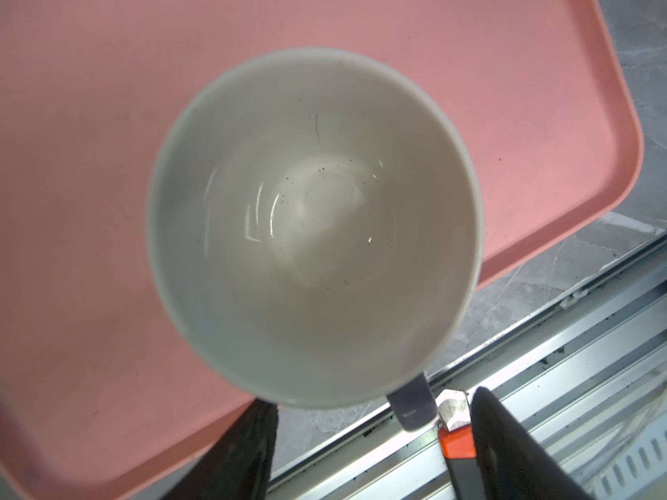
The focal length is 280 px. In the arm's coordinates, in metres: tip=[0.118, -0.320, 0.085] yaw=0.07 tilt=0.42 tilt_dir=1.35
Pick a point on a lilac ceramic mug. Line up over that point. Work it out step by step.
Lilac ceramic mug: at (314, 224)
Going straight down, the gripper lands at: (357, 329)
Gap right in the image ≈ -0.023 m
Gap up in the image ≈ 0.057 m
Image right, in the arm's axes = (cos(yaw), sin(yaw)) = (cos(0.07), sin(0.07)) = (0.998, 0.070)
Image up, in the arm's axes = (-sin(yaw), cos(yaw)) = (-0.070, 0.998)
Move = gap right × image right + gap up × image up = -0.023 × (0.998, 0.070) + 0.057 × (-0.070, 0.998) = (-0.027, 0.055) m
Goal = tip + move = (0.118, -0.320) + (-0.027, 0.055) = (0.091, -0.265) m
Length of the move = √((-0.027)² + 0.055²) = 0.061 m
Already lined up (within 0.02 m)? 0.061 ≥ 0.02, so no
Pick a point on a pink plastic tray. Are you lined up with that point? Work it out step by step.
Pink plastic tray: at (94, 216)
Going straight down, the gripper lands at: (357, 329)
Gap right in the image ≈ -0.135 m
Gap up in the image ≈ 0.062 m
Image right, in the arm's axes = (cos(yaw), sin(yaw)) = (cos(0.07), sin(0.07)) = (0.998, 0.070)
Image up, in the arm's axes = (-sin(yaw), cos(yaw)) = (-0.070, 0.998)
Move = gap right × image right + gap up × image up = -0.135 × (0.998, 0.070) + 0.062 × (-0.070, 0.998) = (-0.139, 0.052) m
Goal = tip + move = (0.118, -0.320) + (-0.139, 0.052) = (-0.021, -0.268) m
Length of the move = √((-0.139)² + 0.052²) = 0.148 m
Lined up (within 0.02 m)? 0.148 ≥ 0.02, so no
